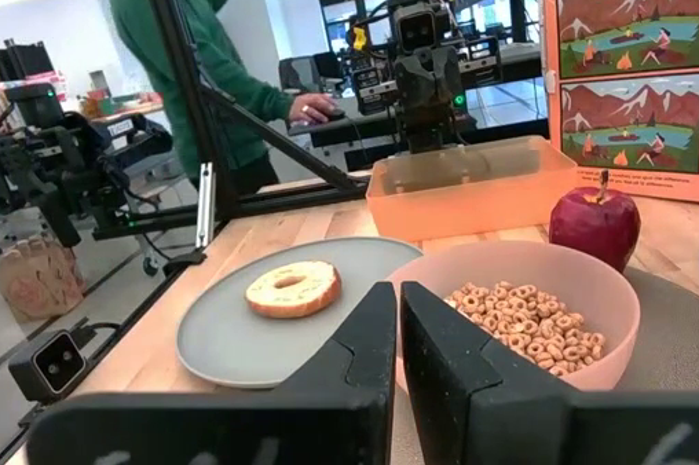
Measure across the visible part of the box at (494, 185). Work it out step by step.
Physical size ≈ 24.5 cm
Endpoints: (369, 206), (575, 173)
Apparent size = √((575 − 369)² + (206 − 173)²) = 209 px
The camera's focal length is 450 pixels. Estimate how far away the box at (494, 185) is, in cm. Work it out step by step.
Depth = focal length × physical size / apparent size = 450 × 24.5 / 209 = 52.8 cm
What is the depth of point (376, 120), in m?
1.21
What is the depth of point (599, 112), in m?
0.57
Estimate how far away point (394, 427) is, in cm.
29.8
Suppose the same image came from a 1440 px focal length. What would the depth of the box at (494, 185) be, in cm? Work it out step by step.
Depth = focal length × physical size / apparent size = 1440 × 24.5 / 209 = 168.8 cm
